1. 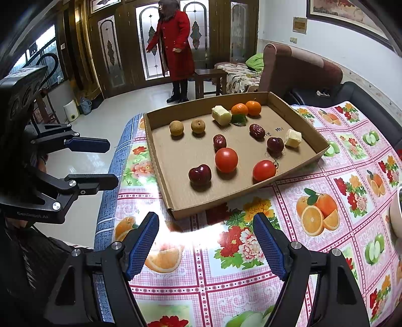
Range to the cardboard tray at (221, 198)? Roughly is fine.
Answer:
166 millimetres
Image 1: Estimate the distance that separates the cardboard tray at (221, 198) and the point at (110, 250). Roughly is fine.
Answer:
123 millimetres
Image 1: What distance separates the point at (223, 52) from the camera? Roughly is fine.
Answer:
2388 millimetres
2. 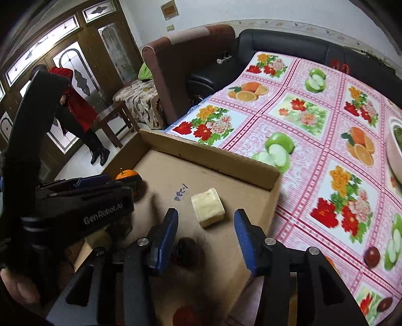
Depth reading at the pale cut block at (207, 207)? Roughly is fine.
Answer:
140 millimetres
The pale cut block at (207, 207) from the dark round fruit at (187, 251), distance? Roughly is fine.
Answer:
45 millimetres
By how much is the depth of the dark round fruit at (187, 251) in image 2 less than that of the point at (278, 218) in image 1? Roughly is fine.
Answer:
60 millimetres
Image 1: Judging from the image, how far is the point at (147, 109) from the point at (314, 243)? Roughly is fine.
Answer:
2282 millimetres
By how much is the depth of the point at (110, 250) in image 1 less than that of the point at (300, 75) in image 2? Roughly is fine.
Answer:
186 millimetres
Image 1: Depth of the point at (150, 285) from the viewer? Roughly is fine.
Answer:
130 millimetres
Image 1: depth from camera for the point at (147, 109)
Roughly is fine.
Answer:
1967 millimetres
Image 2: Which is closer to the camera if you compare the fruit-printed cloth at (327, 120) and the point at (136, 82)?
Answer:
the fruit-printed cloth at (327, 120)
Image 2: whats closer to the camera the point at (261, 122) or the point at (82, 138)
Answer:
the point at (261, 122)
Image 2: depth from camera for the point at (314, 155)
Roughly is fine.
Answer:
176 millimetres
